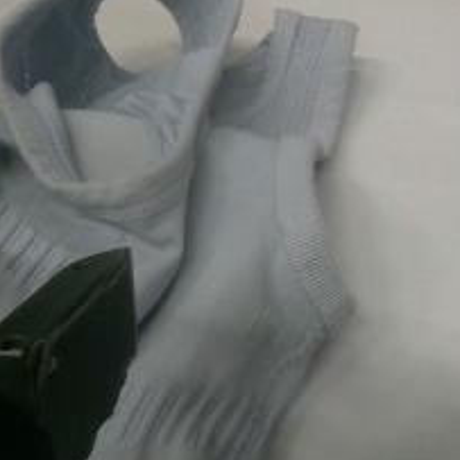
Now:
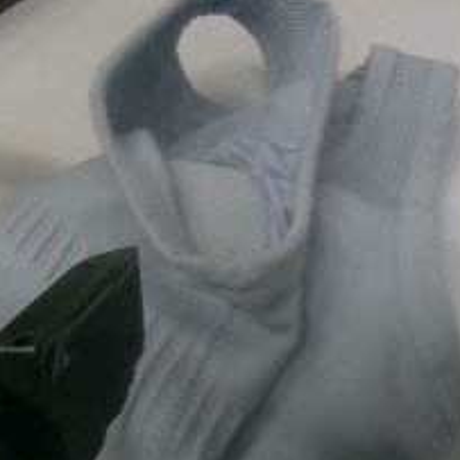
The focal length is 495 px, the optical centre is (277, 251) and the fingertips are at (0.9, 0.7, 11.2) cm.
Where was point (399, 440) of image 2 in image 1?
[275, 333]
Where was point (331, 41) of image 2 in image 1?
[235, 6]
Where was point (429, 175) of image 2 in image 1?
[330, 122]
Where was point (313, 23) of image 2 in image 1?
out of view
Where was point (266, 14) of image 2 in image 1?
out of view
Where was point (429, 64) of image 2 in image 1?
[328, 23]
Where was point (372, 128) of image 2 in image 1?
[279, 84]
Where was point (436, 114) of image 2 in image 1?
[335, 67]
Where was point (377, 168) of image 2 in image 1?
[282, 119]
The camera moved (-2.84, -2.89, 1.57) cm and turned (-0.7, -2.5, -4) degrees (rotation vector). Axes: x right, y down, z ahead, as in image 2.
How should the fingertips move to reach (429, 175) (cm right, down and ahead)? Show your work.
Same point in image 1: (330, 122)
Lens distortion: small
Corrected for the turn = (330, 122) rotated by (0.7, 2.5, 4) degrees = (361, 120)
Disparity in x = 361 - 429 = -68 px
Pixels from centre = 361 - 277 = 84 px
Depth = (focal length × move right - pixels from centre × move ahead) / disparity = (495 × (-2.84) - 84 × 1.57) / (-68) = (-1405.8 - 131.88) / (-68) = -1537.68 / (-68) = 22.6 cm
Right of the camera = (x - centre x) × depth / focal length = (429 - 277) × 22.6 / 495 = 6.9 cm
Down from the camera = (y - centre y) × depth / focal length = (175 - 251) × 22.6 / 495 = -3.5 cm
Offset = (right, down, depth) - fingertips = (6.9, -3.5, 22.6) - (0.9, 0.7, 11.2) = (6.0, -4.2, 11.4) cm
Would closing now pinch that exact spot? no
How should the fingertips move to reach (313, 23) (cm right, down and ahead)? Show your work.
Same point in image 1: out of view, so can't triangulate
Depth by eye ≈ 23.6 cm
Right of the camera = (x - centre x) × depth / focal length = (313 - 277) × 23.6 / 495 = 1.7 cm
Down from the camera = (y - centre y) × depth / focal length = (23 - 251) × 23.6 / 495 = -10.9 cm
Offset = (right, down, depth) - fingertips = (1.7, -10.9, 23.6) - (0.9, 0.7, 11.2) = (0.8, -11.6, 12.4) cm
Would closing now pinch that exact spot? no
